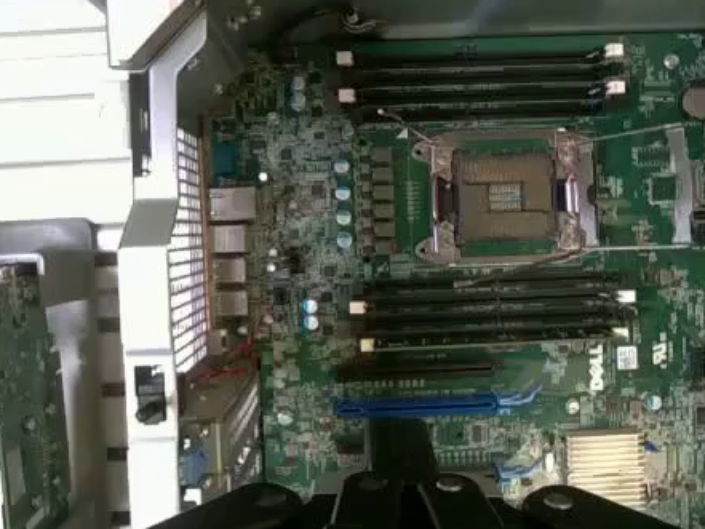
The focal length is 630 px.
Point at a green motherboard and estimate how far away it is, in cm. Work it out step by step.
Pixel: (341, 149)
Endpoints: (476, 41), (485, 474)
Span in the image = √((485 - 476)² + (474 - 41)²) = 433 px
Physical span ≈ 24.6 cm
Distance from the camera = focal length × physical span / span in the image = 630 × 24.6 / 433 = 35.8 cm
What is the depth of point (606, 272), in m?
0.35
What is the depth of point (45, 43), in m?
0.38
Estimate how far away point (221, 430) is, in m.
0.26
